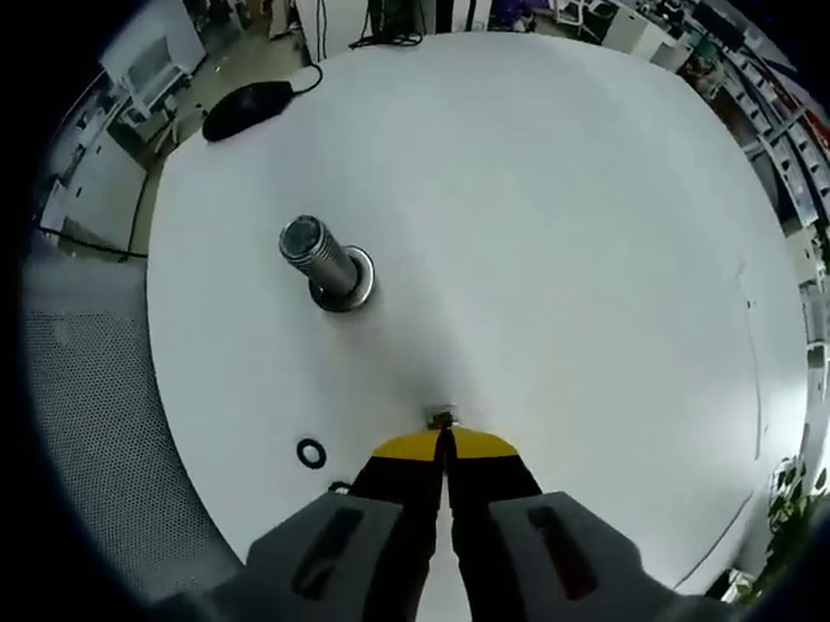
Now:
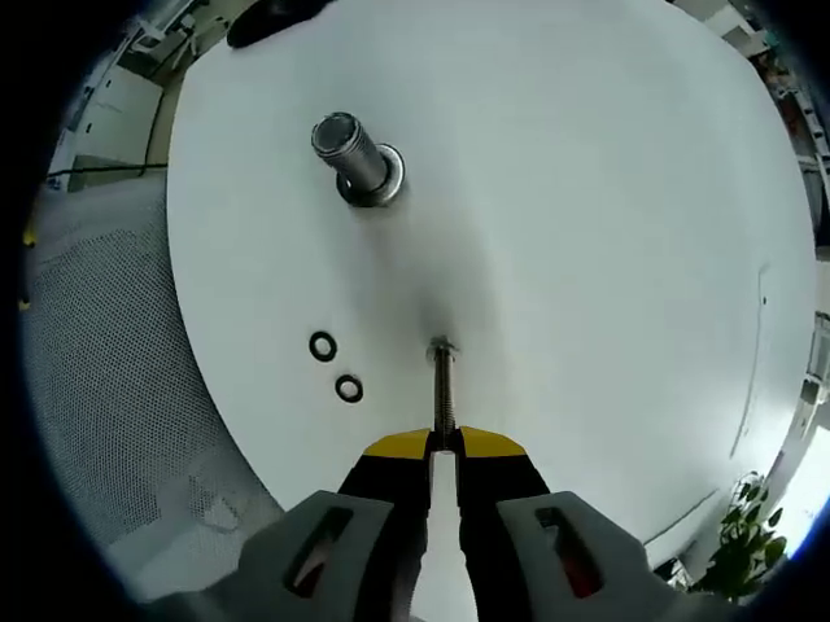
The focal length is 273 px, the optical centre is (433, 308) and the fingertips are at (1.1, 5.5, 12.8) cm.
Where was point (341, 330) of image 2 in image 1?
[326, 435]
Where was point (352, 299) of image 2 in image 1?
[332, 404]
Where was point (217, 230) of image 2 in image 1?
[198, 336]
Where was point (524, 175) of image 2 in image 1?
[488, 253]
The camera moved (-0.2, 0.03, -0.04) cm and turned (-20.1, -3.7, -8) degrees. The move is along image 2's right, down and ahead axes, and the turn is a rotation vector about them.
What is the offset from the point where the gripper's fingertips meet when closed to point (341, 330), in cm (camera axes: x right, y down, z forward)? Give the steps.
Match in image 1: (326, 435)
Lens distortion: too large to triangulate
Depth ≈ 15.7 cm
Right of the camera ≈ -5.5 cm
Down from the camera ≈ 1.3 cm
Offset = (right, down, depth) - fingertips = (-5.5, 1.3, 15.7) - (1.1, 5.5, 12.8) = (-6.6, -4.2, 2.9) cm
Would closing now pinch that exact spot? no
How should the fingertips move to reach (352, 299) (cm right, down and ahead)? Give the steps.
Match in image 1: (332, 404)
Lens distortion: small
Corrected for the turn = (332, 404) rotated by (20.1, 3.7, 8) degrees = (351, 291)
Shift in y = 291 - 299 = -8 px, too small to triangulate
Depth ≈ 15.4 cm
Right of the camera = (x - centre x) · depth / focal length = (352 - 433) · 15.4 / 273 = -4.6 cm
Down from the camera = (y - centre y) · depth / focal length = (299 - 308) · 15.4 / 273 = -0.5 cm
Offset = (right, down, depth) - fingertips = (-4.6, -0.5, 15.4) - (1.1, 5.5, 12.8) = (-5.7, -6.0, 2.6) cm
Would closing now pinch that exact spot? no
